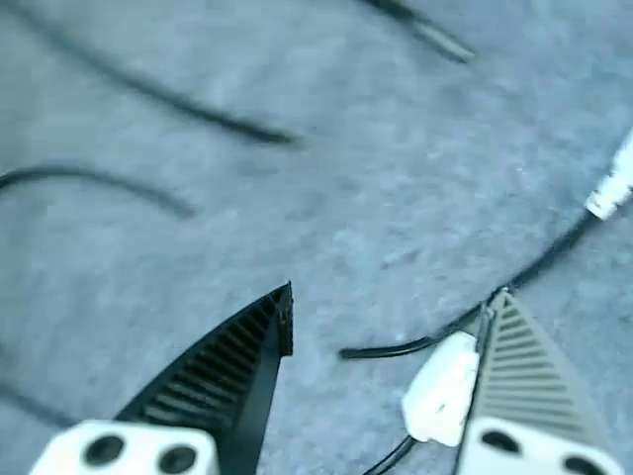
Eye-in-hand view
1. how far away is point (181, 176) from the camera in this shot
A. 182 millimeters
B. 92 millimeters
A
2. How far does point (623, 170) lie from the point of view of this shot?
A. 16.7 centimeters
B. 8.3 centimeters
A
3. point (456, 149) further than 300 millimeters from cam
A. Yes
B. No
B
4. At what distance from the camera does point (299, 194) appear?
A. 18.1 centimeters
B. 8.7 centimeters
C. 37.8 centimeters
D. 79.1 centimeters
A
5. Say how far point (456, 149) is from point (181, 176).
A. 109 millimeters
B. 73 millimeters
A
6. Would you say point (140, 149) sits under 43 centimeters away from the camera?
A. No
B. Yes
B
